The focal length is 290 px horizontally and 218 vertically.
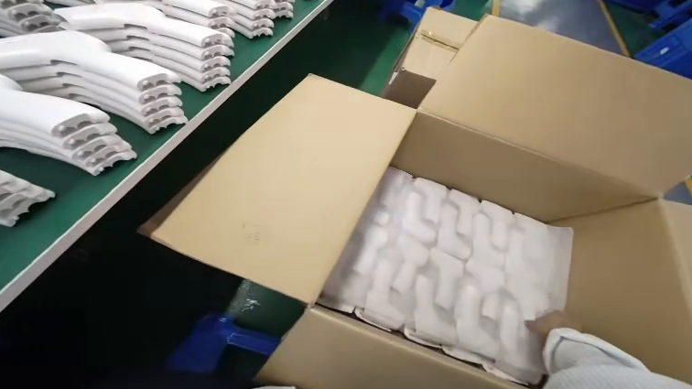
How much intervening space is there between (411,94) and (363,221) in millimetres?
376

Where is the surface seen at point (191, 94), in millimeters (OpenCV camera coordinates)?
(-177, -152, 304)

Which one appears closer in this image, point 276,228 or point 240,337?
point 276,228

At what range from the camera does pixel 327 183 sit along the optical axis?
38.2cm

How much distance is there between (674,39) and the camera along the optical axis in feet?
6.84

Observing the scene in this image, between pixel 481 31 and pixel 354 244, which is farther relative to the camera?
pixel 354 244

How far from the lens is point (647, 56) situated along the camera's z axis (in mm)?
2175

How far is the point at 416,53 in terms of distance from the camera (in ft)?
1.91

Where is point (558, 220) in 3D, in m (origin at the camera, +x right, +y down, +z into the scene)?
(0.535, 0.082, 0.753)

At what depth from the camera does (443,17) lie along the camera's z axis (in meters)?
0.67

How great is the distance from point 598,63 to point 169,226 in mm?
683

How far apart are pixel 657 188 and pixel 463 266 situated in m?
0.41

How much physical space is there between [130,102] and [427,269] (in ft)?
2.13

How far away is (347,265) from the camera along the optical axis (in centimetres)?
62.5

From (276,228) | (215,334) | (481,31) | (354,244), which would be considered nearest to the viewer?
(276,228)

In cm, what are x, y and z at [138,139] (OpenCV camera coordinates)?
(-20.1, -7.1, 26.4)

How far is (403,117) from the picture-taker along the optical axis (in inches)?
18.83

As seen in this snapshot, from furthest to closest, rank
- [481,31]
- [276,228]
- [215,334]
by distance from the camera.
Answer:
[215,334]
[481,31]
[276,228]

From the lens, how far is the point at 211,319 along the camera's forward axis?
87.7 cm

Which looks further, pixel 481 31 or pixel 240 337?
pixel 240 337

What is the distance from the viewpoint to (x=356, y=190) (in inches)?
15.39

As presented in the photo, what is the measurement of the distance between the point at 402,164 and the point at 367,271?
35.4 centimetres

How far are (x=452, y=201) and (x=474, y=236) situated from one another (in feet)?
0.39
